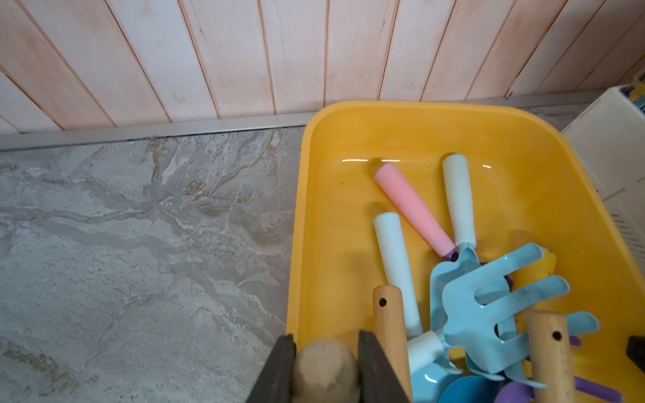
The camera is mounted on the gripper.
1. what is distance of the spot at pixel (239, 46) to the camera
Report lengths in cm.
28.6 centimeters
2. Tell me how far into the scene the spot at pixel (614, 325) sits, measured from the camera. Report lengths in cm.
18.4 centimeters
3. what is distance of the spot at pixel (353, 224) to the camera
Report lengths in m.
0.252 meters
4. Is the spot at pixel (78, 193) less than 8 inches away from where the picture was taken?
nope
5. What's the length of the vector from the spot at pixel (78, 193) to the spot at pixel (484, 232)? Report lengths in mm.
418 millimeters
